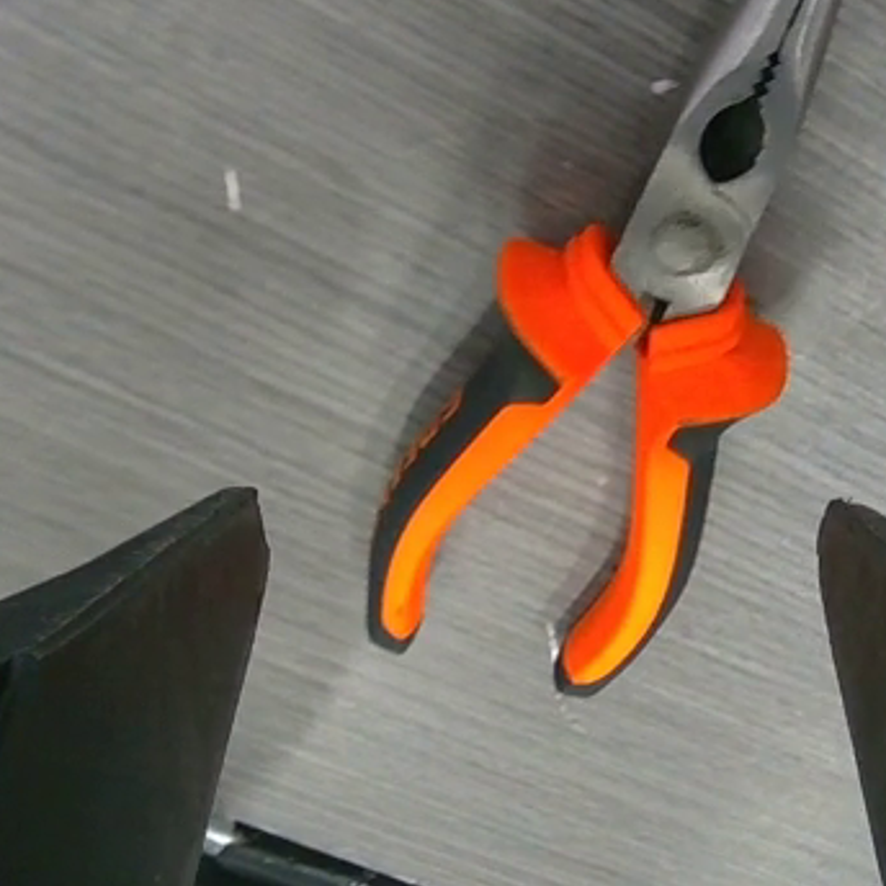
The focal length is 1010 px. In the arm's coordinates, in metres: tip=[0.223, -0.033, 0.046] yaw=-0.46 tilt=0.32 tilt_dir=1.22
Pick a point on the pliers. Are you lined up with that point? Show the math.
Pliers: at (660, 292)
Where the gripper would land: (544, 456)
Gap right in the picture ≈ 0.017 m
Gap up in the picture ≈ 0.029 m
Picture right, in the arm's axes = (cos(yaw), sin(yaw)) = (cos(-0.46), sin(-0.46)) = (0.896, -0.444)
Picture up, in the arm's axes = (-sin(yaw), cos(yaw)) = (0.444, 0.896)
Move = gap right * picture right + gap up * picture up = 0.017 * (0.896, -0.444) + 0.029 * (0.444, 0.896) = (0.028, 0.018) m
New position = tip + move = (0.223, -0.033) + (0.028, 0.018) = (0.251, -0.015) m
Length of the move = sqrt(0.028^2 + 0.018^2) = 0.033 m
Lined up (within 0.02 m)? 0.033 >= 0.02, so no
